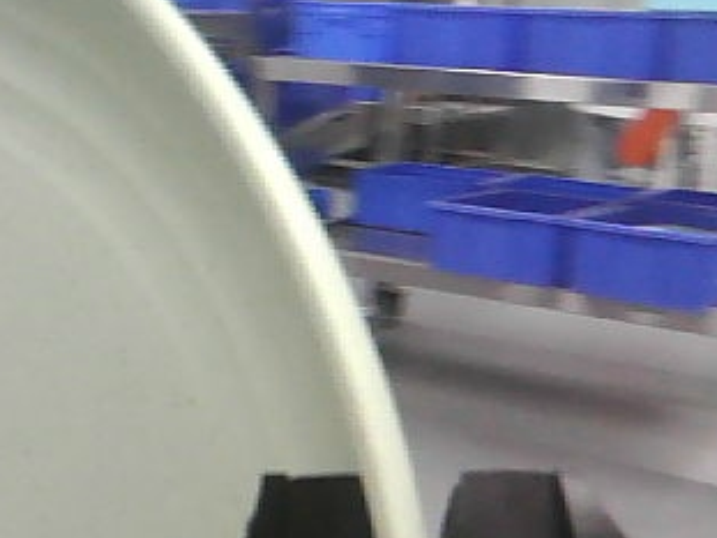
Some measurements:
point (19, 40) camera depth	162 millimetres
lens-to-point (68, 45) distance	154 millimetres
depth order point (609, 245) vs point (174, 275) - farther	point (609, 245)
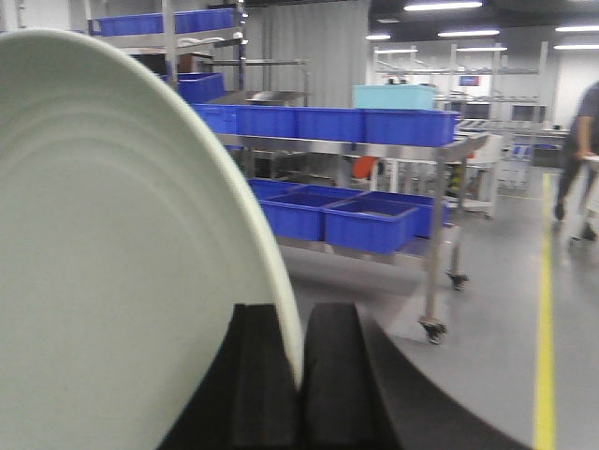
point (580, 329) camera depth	2250 millimetres
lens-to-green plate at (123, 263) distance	156 millimetres
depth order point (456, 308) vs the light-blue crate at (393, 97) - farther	point (456, 308)
